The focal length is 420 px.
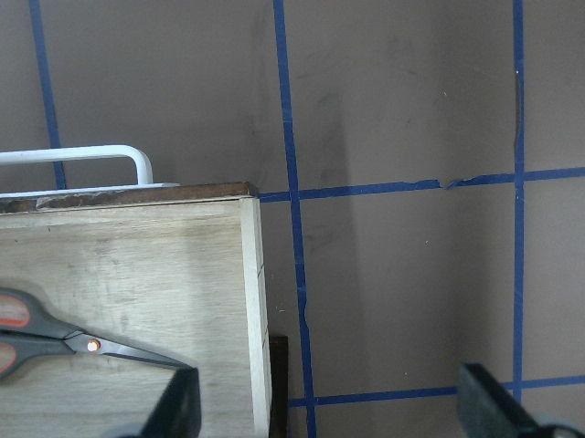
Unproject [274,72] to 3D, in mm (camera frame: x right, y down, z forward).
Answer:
(-24, -147, 431)

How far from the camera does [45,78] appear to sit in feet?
1.415

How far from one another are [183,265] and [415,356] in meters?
0.289

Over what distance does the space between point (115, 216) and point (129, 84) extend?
19.4 centimetres

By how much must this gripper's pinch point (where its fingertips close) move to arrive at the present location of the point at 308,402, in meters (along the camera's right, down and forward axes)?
(0.001, 0.155, 0.327)

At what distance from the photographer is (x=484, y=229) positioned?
45.8 centimetres

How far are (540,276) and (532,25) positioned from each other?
26.5cm

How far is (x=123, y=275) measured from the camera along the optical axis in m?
0.346

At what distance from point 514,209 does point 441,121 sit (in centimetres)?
12.4

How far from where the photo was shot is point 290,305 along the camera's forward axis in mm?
469

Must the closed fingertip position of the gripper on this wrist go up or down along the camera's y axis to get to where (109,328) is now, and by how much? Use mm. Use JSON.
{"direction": "down", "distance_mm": 33}

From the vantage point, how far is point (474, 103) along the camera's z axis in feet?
1.435

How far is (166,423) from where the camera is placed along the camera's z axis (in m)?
0.110

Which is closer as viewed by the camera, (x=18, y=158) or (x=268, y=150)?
(x=18, y=158)

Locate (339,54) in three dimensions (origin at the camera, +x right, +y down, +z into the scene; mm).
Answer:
(42, -165, 429)

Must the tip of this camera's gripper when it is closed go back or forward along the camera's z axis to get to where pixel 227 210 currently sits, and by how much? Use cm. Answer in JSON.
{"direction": "forward", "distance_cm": 14.7}

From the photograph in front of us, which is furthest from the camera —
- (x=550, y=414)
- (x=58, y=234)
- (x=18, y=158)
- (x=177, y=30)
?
(x=550, y=414)

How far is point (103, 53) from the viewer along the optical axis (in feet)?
1.403

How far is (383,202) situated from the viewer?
0.452m

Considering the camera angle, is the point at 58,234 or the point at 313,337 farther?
the point at 313,337

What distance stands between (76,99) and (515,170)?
0.465 metres

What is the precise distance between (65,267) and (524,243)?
453 millimetres

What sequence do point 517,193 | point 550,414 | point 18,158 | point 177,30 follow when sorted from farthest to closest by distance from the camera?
point 550,414
point 517,193
point 177,30
point 18,158

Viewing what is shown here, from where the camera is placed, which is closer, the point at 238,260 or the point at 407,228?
the point at 238,260

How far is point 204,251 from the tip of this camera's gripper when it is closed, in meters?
0.208

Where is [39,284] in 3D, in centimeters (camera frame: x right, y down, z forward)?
(-21.3, 5.6, 34.7)

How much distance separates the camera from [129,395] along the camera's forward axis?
1.148 feet
